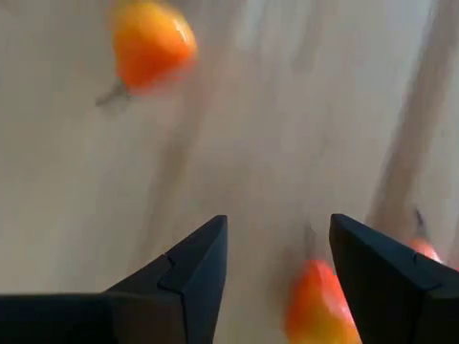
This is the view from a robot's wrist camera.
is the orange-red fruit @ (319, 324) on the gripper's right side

Yes

